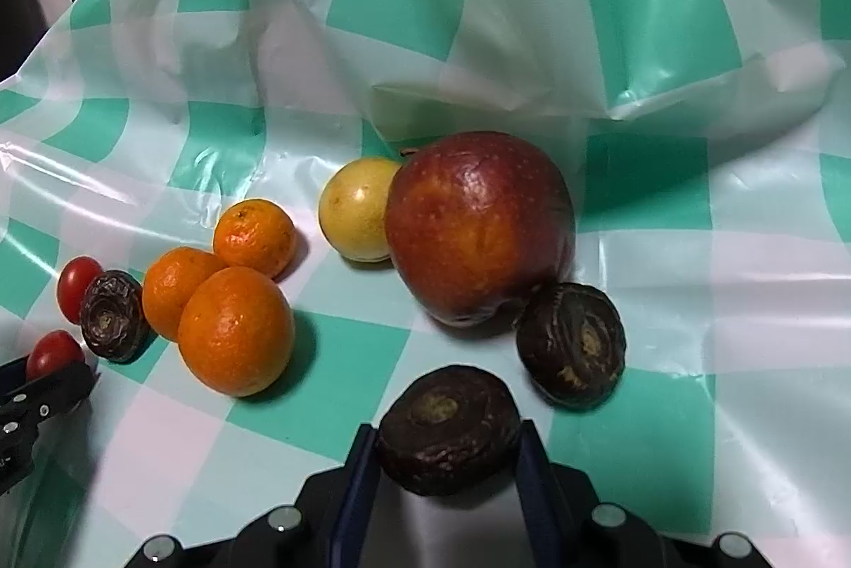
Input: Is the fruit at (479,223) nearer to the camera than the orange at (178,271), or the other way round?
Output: the fruit
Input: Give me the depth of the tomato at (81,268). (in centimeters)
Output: 15.5 centimeters
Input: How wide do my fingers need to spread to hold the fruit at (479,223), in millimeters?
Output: 59 millimeters
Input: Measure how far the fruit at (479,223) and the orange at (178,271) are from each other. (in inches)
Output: 4.7 inches
